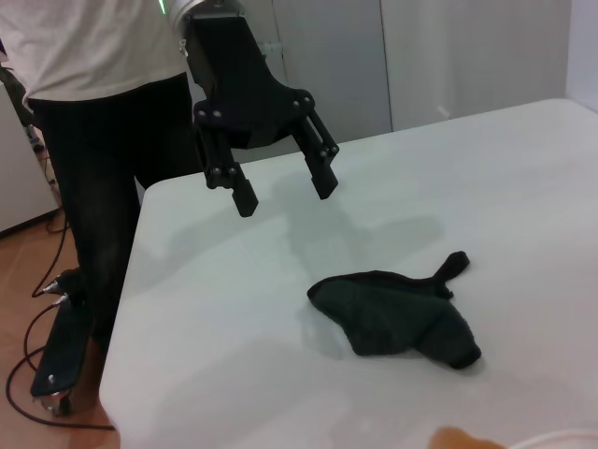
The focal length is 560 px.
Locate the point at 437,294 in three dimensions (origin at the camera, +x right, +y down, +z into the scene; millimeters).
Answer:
(107, 55, 458)

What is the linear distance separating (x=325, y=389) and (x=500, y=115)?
50.4 cm

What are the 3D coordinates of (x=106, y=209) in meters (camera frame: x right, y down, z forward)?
(-0.402, -0.035, 1.151)

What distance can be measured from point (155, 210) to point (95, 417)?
0.785 meters

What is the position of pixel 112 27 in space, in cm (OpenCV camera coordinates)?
(-33.1, -34.1, 98.2)

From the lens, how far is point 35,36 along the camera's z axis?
94.6cm

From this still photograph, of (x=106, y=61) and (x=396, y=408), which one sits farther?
(x=106, y=61)

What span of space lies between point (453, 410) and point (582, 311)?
13.8 cm

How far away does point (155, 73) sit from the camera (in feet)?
3.524

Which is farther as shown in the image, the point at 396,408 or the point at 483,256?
the point at 483,256

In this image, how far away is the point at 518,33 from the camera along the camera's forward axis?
3.792 ft

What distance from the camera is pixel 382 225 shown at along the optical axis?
57.1cm

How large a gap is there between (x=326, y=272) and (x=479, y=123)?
0.352 m

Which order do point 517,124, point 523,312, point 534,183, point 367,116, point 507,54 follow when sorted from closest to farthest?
point 523,312
point 534,183
point 517,124
point 507,54
point 367,116

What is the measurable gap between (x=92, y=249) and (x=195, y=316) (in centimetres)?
77.6

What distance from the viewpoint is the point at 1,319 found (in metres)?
1.675

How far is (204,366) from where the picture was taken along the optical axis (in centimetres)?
43.8

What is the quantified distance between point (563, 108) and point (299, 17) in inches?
46.38

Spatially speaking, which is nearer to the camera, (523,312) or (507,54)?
(523,312)

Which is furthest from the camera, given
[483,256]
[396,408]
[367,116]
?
[367,116]

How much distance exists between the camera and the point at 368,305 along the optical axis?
0.427 meters

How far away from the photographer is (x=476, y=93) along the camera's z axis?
1.385 meters

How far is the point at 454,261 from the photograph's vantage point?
1.608ft
